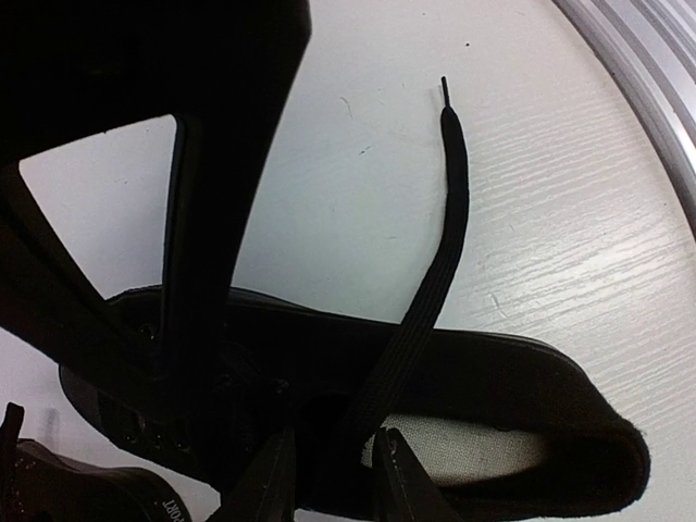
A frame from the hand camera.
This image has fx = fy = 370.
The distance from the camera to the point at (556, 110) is 0.154 m.
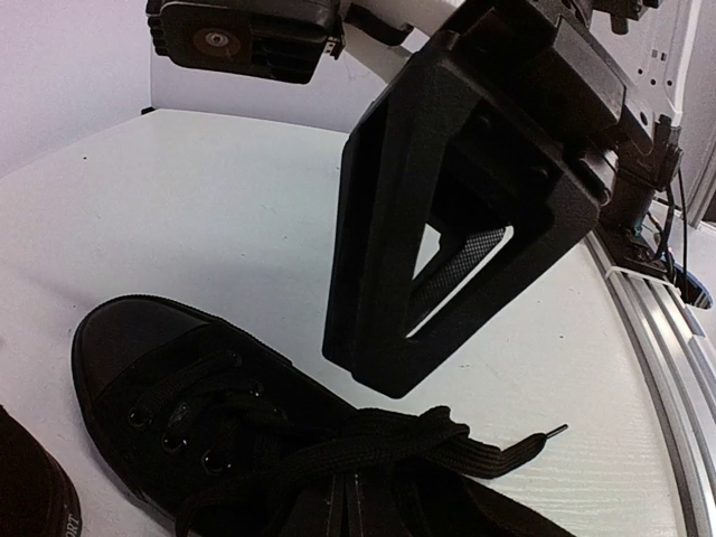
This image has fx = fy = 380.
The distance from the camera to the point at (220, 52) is 0.101 m.
